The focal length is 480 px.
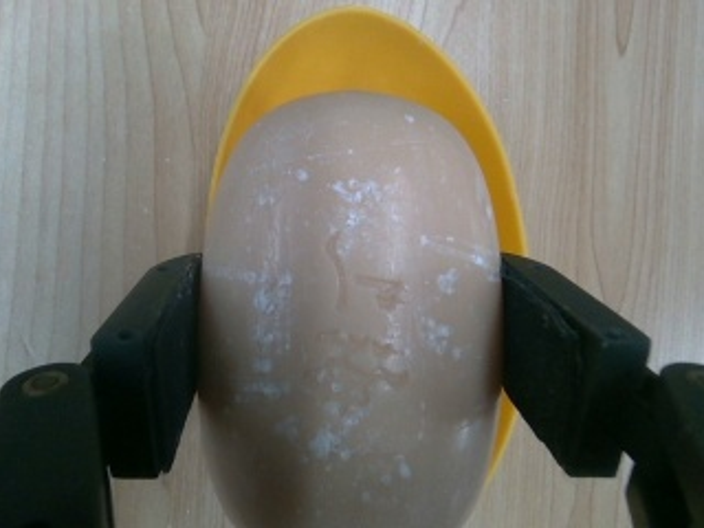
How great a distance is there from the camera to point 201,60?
0.526 feet

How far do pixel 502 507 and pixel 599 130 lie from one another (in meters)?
0.141

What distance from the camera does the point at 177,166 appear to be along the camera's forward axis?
0.518 ft

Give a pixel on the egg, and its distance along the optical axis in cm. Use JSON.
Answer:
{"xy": [348, 320], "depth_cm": 7.6}

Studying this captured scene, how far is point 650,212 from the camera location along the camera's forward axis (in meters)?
0.187

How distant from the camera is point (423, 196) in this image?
0.274ft

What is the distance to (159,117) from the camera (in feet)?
0.516

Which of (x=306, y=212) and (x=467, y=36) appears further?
(x=467, y=36)

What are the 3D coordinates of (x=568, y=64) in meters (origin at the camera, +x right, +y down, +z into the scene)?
(0.079, -0.073, 0.182)

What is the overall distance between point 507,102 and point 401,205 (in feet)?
0.384

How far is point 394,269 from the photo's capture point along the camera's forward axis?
0.079 metres

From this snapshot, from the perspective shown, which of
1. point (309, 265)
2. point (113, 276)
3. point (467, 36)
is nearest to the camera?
point (309, 265)

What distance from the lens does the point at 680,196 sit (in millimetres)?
190

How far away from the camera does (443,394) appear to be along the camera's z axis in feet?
0.265

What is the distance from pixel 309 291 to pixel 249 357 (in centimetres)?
1.5

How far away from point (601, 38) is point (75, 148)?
192 mm

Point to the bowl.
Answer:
[370,49]

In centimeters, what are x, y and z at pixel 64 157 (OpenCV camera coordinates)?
(-9.6, -3.6, 15.1)

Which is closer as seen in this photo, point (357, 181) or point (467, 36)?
point (357, 181)
